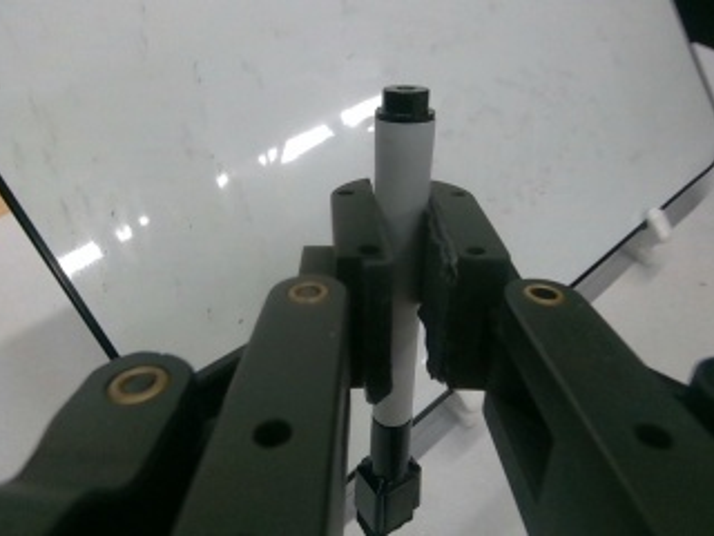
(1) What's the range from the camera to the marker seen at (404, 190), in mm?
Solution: 104 mm
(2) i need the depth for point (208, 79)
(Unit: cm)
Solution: 19.4 cm
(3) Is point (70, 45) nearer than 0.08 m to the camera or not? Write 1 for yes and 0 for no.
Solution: 0
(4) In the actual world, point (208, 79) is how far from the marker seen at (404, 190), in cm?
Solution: 12.8 cm
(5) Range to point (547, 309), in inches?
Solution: 3.0 in
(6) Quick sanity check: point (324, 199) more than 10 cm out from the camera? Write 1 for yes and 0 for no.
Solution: 1
